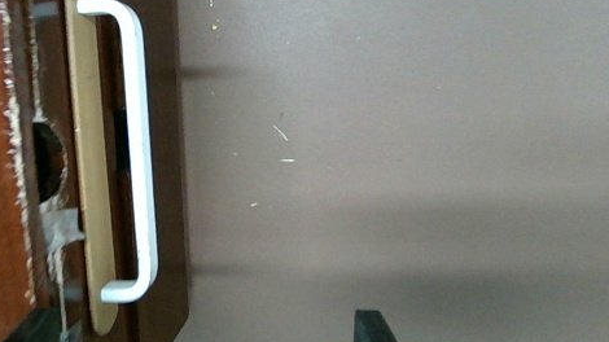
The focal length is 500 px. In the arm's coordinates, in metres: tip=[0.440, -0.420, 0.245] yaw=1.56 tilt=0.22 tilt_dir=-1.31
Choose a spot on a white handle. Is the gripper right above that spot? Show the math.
White handle: pixel (119, 292)
Spot straight below the gripper: (291, 163)
Offset right in the image ~ -0.074 m
Offset up in the image ~ -0.036 m
Image right, in the arm's axes = (cos(yaw), sin(yaw)) = (cos(1.56), sin(1.56)) = (0.011, 1.000)
Image up, in the arm's axes = (-sin(yaw), cos(yaw)) = (-1.000, 0.011)
Move = offset right * image right + offset up * image up = -0.074 * (0.011, 1.000) + (-0.036) * (-1.000, 0.011) = (0.035, -0.074) m
Target = tip + move = (0.440, -0.420) + (0.035, -0.074) = (0.475, -0.494) m
Length of the move = sqrt(0.035**2 + (-0.074)**2) = 0.082 m
Lined up (within 0.02 m)? 0.082 >= 0.02, so no
